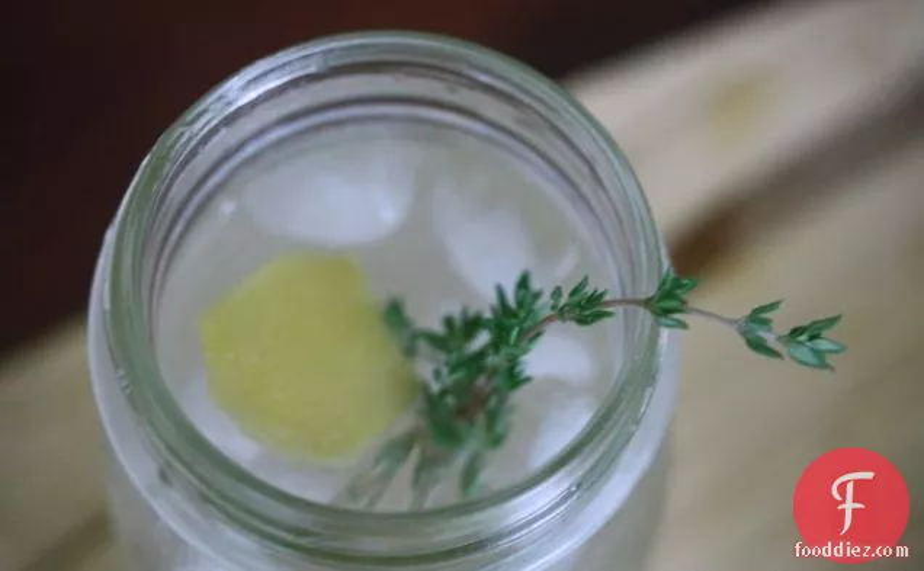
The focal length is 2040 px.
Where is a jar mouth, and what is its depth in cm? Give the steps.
Position in the image: (140, 272)
Edges: (114, 355), (650, 215)
Size in pixels = √((650 - 114)² + (355 - 215)²) = 554 px
Real size ≈ 7.9 cm
Distance from the camera = focal length × real size / size in pixels = 2040 × 7.9 / 554 = 29.1 cm
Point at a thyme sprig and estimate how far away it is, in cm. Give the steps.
Position in the image: (501, 371)
Edges: (340, 497), (837, 318)
Size in pixels = √((837 - 340)² + (497 - 318)²) = 528 px
Real size ≈ 8.3 cm
Distance from the camera = focal length × real size / size in pixels = 2040 × 8.3 / 528 = 32.1 cm
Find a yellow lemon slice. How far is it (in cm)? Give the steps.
Position in the image: (305, 358)
Edges: (233, 289), (381, 432)
Size in pixels = √((381 - 233)² + (432 - 289)²) = 206 px
Real size ≈ 3.3 cm
Distance from the camera = focal length × real size / size in pixels = 2040 × 3.3 / 206 = 32.7 cm
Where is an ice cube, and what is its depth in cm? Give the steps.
Position in the image: (336, 193)
Edges: (246, 207), (416, 182)
Size in pixels = √((416 - 246)² + (207 - 182)²) = 172 px
Real size ≈ 3.0 cm
Distance from the camera = focal length × real size / size in pixels = 2040 × 3.0 / 172 = 35.6 cm
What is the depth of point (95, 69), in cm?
41.2
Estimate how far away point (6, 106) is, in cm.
40.8
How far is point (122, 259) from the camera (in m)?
0.292
